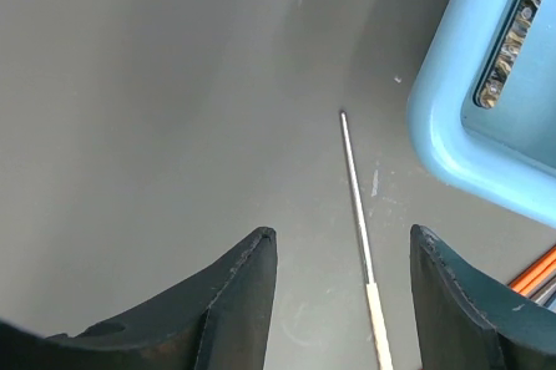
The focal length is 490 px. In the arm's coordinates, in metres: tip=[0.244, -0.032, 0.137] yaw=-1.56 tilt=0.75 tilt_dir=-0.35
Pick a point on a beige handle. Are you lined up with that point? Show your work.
Beige handle: pixel (374, 304)
Spot straight below the gripper: (274, 173)
Error right in the picture ≈ 0.059 m
Error up in the picture ≈ -0.087 m
Picture right, in the arm's axes = (cos(yaw), sin(yaw)) = (cos(-1.56), sin(-1.56)) = (0.011, -1.000)
Picture up, in the arm's axes = (-sin(yaw), cos(yaw)) = (1.000, 0.011)
Move = error right * picture right + error up * picture up = 0.059 * (0.011, -1.000) + (-0.087) * (1.000, 0.011) = (-0.086, -0.060) m
Goal = tip + move = (0.244, -0.032) + (-0.086, -0.060) = (0.158, -0.092) m
Length of the move = sqrt((-0.086)^2 + (-0.060)^2) = 0.105 m
Lined up (within 0.02 m)? 0.105 >= 0.02, so no
